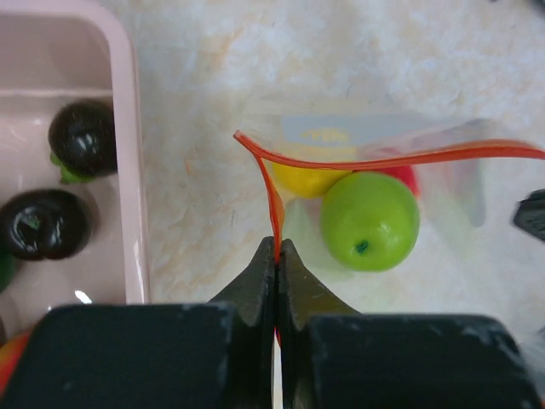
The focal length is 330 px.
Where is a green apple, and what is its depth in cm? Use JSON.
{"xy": [370, 217], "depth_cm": 24.5}
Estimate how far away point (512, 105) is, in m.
0.412
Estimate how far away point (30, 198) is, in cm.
25.3
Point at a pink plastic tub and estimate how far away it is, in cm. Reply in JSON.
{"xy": [66, 51], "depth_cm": 21.6}
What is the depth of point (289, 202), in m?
0.348
